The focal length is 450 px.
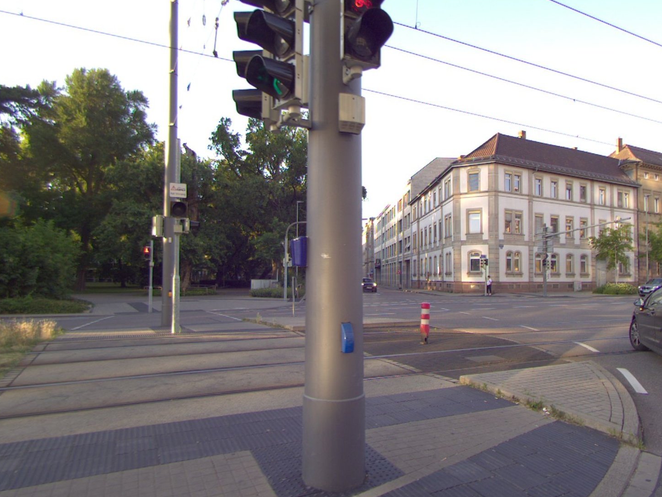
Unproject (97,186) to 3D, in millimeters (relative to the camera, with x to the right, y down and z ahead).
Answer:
(-23139, -5925, 46082)

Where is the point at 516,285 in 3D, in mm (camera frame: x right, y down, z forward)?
(18074, 3490, 42615)

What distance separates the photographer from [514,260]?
43.2 metres

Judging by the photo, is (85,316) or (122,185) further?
(122,185)

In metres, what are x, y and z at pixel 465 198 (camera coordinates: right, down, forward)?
(13.11, -4.69, 43.04)

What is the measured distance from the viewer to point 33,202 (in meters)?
43.2

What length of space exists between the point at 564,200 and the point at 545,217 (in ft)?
12.3

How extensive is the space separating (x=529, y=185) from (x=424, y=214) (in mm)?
15410

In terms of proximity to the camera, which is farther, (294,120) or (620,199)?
(620,199)

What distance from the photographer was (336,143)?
119 inches

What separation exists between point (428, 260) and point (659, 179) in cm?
3115

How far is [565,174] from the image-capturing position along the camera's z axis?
1848 inches

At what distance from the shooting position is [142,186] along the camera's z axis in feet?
130

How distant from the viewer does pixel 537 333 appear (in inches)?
400

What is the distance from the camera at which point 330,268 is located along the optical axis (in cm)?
295

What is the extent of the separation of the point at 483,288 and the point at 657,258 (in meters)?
23.2

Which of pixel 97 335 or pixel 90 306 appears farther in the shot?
pixel 90 306

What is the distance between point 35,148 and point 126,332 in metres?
40.9

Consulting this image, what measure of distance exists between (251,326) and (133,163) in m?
32.7

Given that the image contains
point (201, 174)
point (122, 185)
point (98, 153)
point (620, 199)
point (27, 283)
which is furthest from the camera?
point (620, 199)

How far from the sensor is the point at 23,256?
72.0 feet

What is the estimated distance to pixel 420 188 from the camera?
57443mm

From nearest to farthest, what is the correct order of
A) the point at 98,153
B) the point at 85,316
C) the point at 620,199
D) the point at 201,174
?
the point at 85,316, the point at 201,174, the point at 98,153, the point at 620,199
